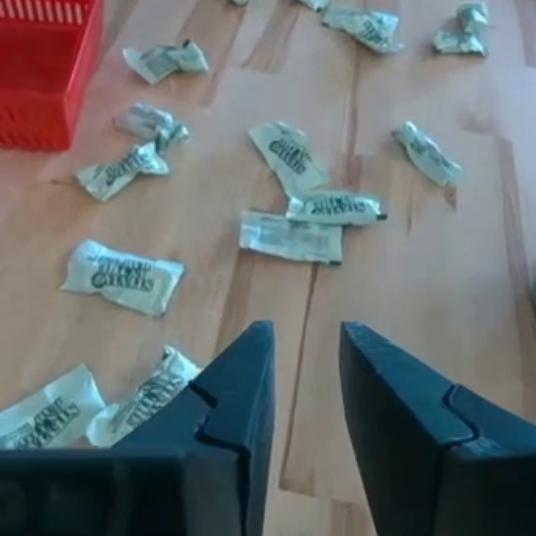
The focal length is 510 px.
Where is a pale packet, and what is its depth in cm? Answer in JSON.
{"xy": [284, 239], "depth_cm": 29.5}
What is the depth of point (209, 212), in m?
0.307
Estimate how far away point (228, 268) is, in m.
0.287
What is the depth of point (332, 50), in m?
0.404
